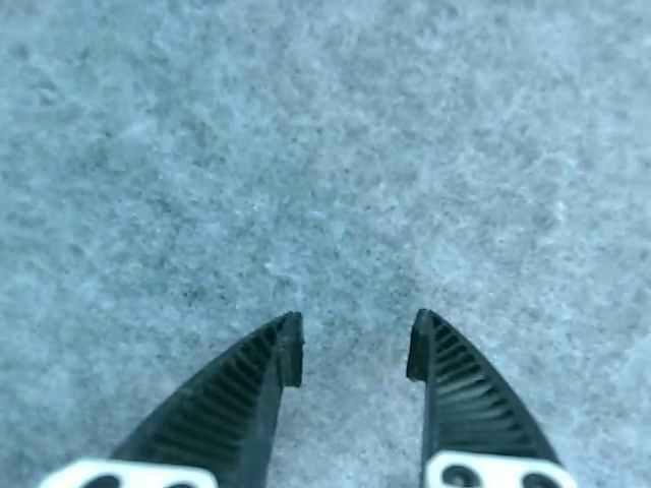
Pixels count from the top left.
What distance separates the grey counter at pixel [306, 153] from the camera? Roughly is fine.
Maybe 12 cm.
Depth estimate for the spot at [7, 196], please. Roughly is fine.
Estimated at 12 cm.
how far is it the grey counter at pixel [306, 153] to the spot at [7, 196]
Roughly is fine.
roughly 8 cm
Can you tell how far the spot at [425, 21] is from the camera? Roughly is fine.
13 cm or so.
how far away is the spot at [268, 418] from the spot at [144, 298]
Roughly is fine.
approx 5 cm
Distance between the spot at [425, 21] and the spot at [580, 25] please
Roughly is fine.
Approximately 4 cm.
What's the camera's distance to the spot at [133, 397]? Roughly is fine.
Roughly 12 cm.
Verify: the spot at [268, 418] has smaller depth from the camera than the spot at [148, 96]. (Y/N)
Y
